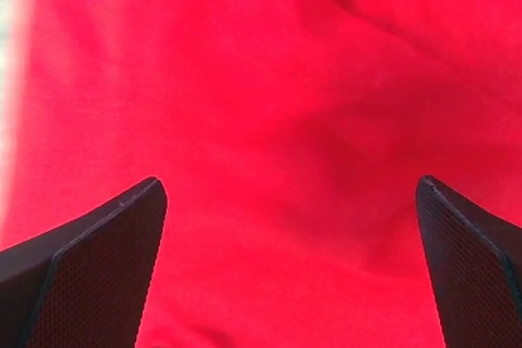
Query: Fingertips to the red cloth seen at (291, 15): how far? Say it as you would aloud.
Result: three inches
